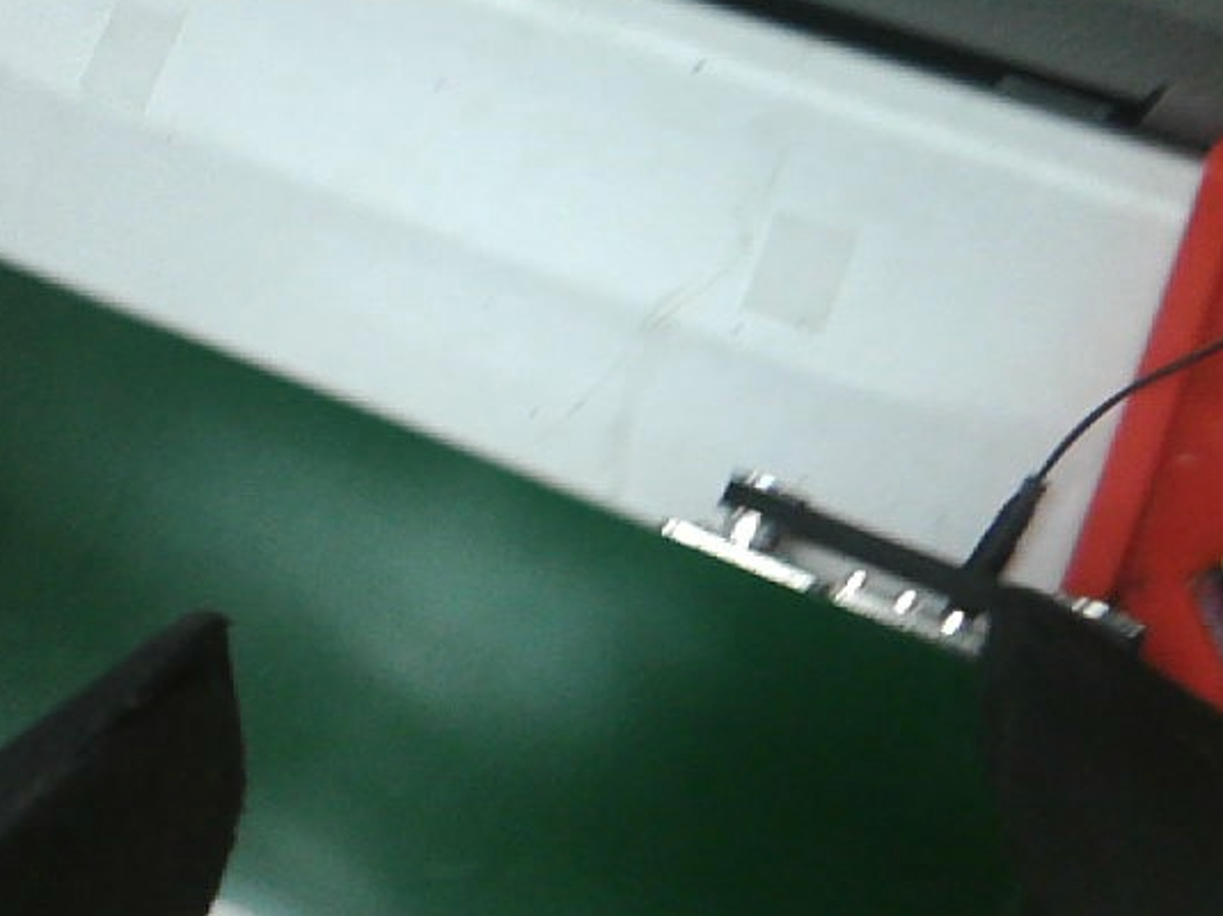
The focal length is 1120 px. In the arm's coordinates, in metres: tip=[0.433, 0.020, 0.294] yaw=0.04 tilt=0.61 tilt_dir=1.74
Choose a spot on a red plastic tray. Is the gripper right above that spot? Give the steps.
Red plastic tray: pixel (1185, 491)
Where the gripper would land: (691, 670)
Error right in the image ≈ 0.157 m
Error up in the image ≈ 0.053 m
Image right, in the arm's axes = (cos(yaw), sin(yaw)) = (cos(0.04), sin(0.04)) = (0.999, 0.040)
Image up, in the arm's axes = (-sin(yaw), cos(yaw)) = (-0.040, 0.999)
Move = error right × image right + error up × image up = 0.157 × (0.999, 0.040) + 0.053 × (-0.040, 0.999) = (0.155, 0.059) m
Goal = tip + move = (0.433, 0.020) + (0.155, 0.059) = (0.588, 0.079) m
Distance to move = √(0.155² + 0.059²) = 0.166 m
Lined up (within 0.02 m)? 0.166 ≥ 0.02, so no
